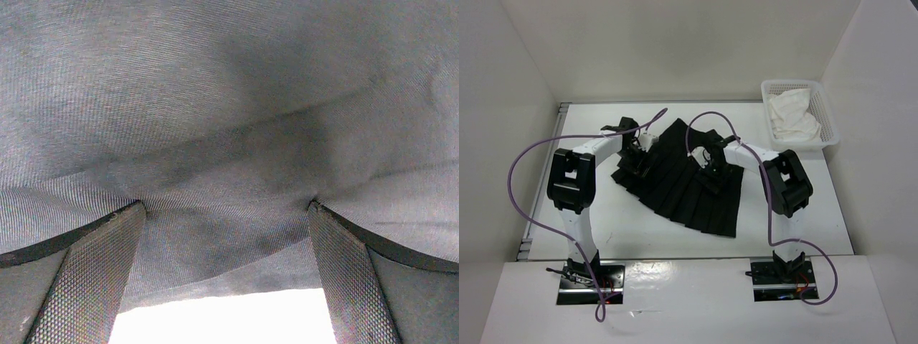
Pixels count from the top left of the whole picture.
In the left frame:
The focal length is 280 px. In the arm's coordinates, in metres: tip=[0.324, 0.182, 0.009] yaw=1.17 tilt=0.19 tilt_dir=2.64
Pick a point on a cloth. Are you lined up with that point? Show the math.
Cloth: at (229, 108)
Where the gripper would land: (224, 205)
Error right in the image ~ 0.003 m
Error up in the image ~ 0.060 m
Image right, in the arm's axes = (cos(yaw), sin(yaw)) = (cos(1.17), sin(1.17)) = (0.390, 0.921)
Image up, in the arm's axes = (-sin(yaw), cos(yaw)) = (-0.921, 0.390)
Move = error right * image right + error up * image up = 0.003 * (0.390, 0.921) + 0.060 * (-0.921, 0.390) = (-0.054, 0.026) m
New position = tip + move = (0.324, 0.182) + (-0.054, 0.026) = (0.270, 0.208) m
Distance to move = sqrt((-0.054)**2 + 0.026**2) = 0.060 m
Lined up (within 0.02 m)? 0.060 >= 0.02, so no
